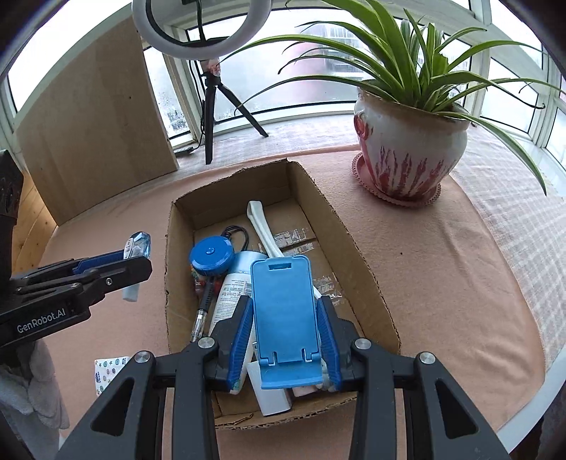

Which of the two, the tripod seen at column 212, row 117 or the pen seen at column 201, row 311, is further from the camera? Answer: tripod
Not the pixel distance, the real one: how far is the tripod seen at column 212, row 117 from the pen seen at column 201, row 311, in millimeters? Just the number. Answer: 367
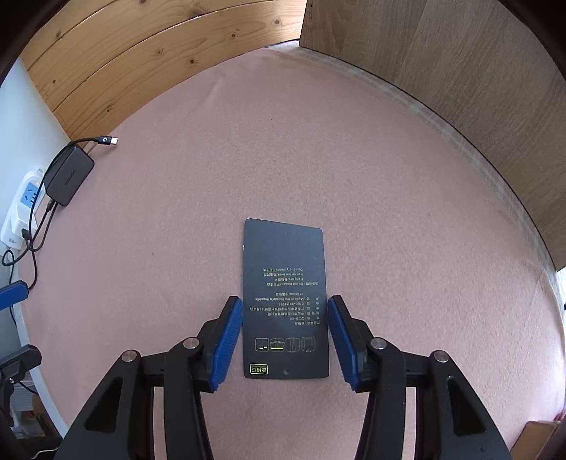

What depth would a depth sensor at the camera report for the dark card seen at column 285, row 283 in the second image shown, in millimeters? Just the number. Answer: 126
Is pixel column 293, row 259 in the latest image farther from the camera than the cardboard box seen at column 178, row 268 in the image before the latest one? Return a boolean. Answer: false
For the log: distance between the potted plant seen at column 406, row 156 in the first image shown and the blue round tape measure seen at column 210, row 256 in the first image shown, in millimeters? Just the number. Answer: 240
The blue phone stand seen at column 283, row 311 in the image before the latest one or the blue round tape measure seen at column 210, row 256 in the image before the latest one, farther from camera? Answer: blue round tape measure
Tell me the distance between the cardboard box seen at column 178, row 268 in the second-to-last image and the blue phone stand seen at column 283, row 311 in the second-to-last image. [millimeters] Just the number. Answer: 147
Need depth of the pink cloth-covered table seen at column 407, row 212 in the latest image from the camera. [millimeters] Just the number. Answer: 142
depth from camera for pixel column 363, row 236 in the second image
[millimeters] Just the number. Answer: 137
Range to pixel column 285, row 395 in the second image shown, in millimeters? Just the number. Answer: 106
